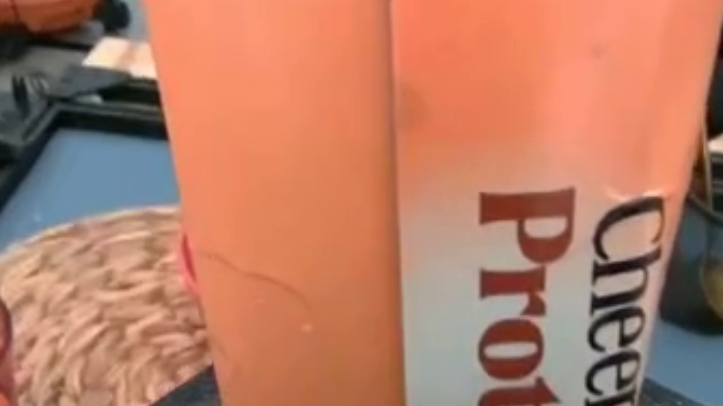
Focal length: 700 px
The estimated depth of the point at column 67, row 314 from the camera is four hundred forty-four millimetres.
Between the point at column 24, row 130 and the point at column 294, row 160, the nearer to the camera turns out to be the point at column 294, row 160.
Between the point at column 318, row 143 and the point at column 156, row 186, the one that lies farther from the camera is the point at column 156, row 186.
